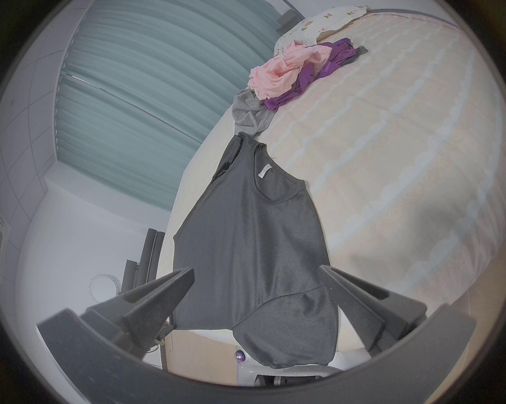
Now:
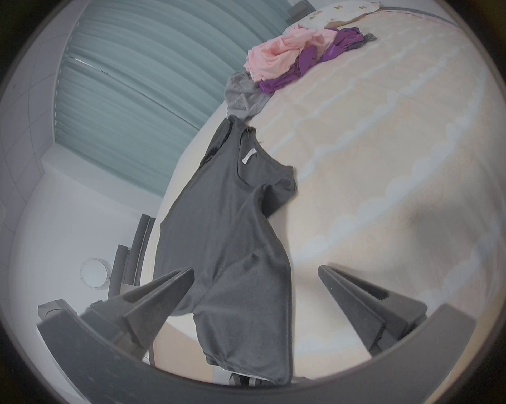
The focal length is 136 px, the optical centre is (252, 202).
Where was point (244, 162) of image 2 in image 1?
[261, 176]
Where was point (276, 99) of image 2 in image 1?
[282, 116]
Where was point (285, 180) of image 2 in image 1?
[301, 193]
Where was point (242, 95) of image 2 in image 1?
[249, 113]
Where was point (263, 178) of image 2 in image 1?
[281, 191]
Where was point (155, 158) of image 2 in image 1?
[159, 173]
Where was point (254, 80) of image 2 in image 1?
[259, 98]
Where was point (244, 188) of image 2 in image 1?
[263, 200]
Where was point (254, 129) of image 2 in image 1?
[264, 145]
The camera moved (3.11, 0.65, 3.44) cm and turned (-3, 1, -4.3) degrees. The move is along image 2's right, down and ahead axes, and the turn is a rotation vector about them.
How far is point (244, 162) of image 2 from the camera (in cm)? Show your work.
Same point in image 1: (261, 176)
Lens distortion: small
Without the rotation = (261, 176) rotated by (3, -1, 4.3) degrees = (261, 169)
Disparity in x = 261 - 244 = 17 px
Pixels from centre = 261 - 252 = 9 px
Depth = (focal length * move right - pixels from centre * move ahead) / disparity = (136 * 3.11 - 9 * 3.44) / 17 = (422.96 - 30.96) / 17 = 392 / 17 = 23.1 cm
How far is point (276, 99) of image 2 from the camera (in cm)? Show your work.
Same point in image 1: (282, 116)
Lens distortion: too large to triangulate
Estimated depth ~ 27.0 cm
